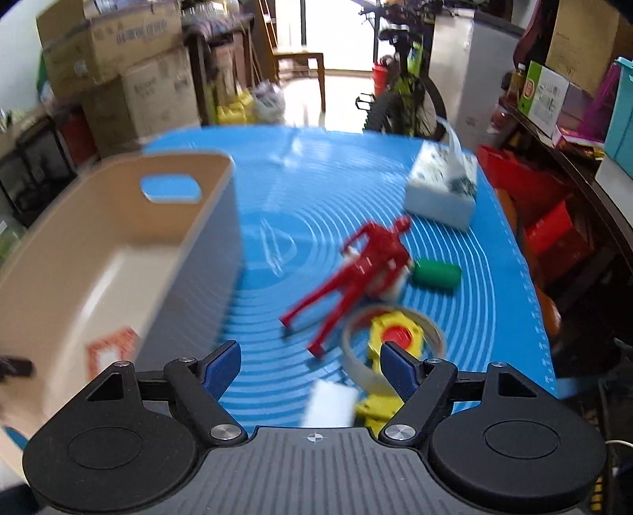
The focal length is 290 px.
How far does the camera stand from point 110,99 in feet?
2.093

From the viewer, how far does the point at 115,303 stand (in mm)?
275

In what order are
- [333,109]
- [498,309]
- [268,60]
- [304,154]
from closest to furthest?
[498,309], [304,154], [268,60], [333,109]

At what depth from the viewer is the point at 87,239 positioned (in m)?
0.263

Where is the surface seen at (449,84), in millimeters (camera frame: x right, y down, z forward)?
(688, -997, 1158)

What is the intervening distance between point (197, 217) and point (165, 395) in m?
0.252

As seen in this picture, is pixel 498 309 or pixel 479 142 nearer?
pixel 498 309

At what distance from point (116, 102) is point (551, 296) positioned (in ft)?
4.596

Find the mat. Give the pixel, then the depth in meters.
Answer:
[475,317], 0.264 meters

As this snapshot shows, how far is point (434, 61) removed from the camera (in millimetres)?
1316

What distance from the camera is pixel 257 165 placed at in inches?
17.35

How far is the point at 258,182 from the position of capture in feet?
1.346

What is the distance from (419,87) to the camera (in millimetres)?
788

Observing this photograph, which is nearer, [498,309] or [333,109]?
[498,309]

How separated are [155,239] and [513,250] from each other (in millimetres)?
454

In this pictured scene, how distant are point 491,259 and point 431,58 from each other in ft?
5.905

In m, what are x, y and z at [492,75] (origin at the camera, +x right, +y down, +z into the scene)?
(0.774, -0.887, 0.884)

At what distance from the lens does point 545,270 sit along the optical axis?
2.141ft
